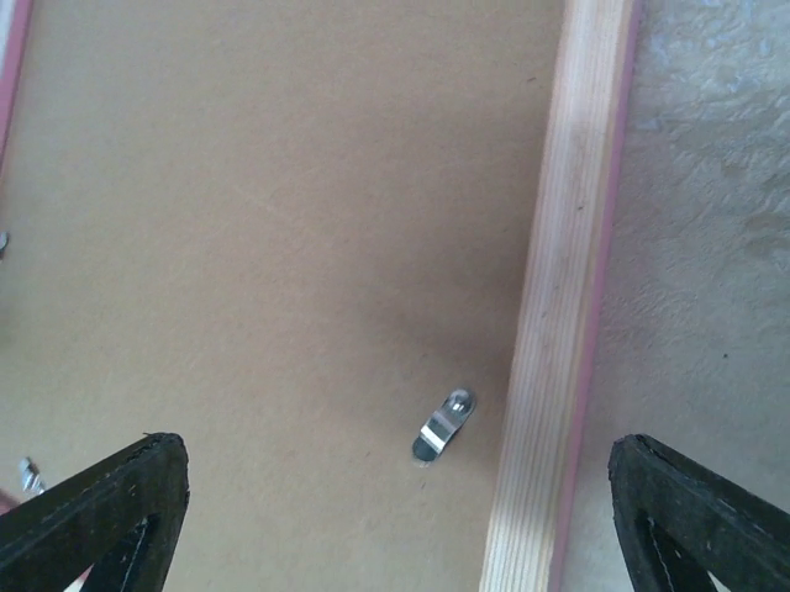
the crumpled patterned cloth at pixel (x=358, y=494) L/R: not found
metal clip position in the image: (x=442, y=426)
